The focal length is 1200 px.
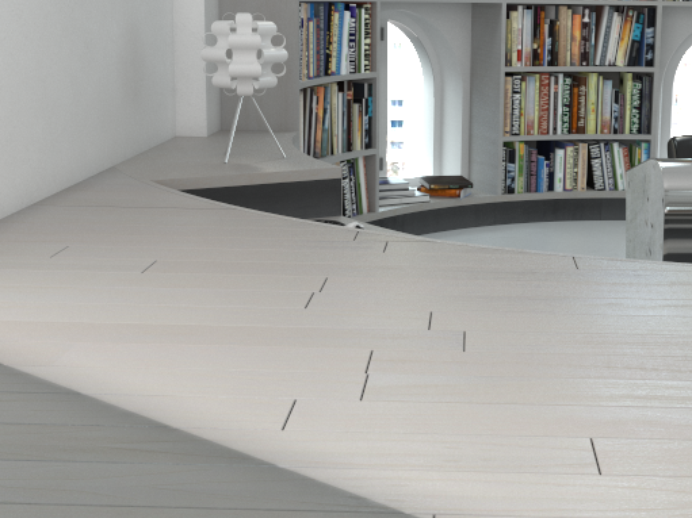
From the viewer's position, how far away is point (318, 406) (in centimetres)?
179

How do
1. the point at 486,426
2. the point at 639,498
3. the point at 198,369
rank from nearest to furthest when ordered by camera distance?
the point at 639,498
the point at 486,426
the point at 198,369

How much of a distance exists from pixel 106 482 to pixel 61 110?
2337 mm

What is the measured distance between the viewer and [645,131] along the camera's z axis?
6872 mm

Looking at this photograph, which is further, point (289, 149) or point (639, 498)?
point (289, 149)

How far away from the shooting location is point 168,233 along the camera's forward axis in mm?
3058

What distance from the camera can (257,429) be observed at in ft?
5.58

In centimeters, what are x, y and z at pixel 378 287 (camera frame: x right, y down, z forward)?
(7, 6, 250)

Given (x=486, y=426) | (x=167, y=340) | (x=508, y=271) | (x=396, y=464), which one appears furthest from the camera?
(x=508, y=271)

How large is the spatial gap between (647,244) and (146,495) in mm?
3697

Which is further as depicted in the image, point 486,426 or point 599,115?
point 599,115

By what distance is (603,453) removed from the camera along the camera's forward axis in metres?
1.59

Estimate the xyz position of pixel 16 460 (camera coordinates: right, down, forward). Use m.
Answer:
(-0.42, 0.26, 1.60)

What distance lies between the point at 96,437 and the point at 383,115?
959 cm

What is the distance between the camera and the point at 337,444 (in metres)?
1.64

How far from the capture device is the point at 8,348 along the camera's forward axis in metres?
2.09

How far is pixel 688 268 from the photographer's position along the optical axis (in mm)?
2663

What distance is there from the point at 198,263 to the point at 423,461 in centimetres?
126

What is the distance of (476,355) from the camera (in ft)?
6.67

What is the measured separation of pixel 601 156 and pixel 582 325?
4.89 metres

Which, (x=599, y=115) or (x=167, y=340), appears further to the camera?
(x=599, y=115)

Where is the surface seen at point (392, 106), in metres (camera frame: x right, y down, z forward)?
(1.06, -3.52, 27.52)

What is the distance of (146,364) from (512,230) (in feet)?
15.9
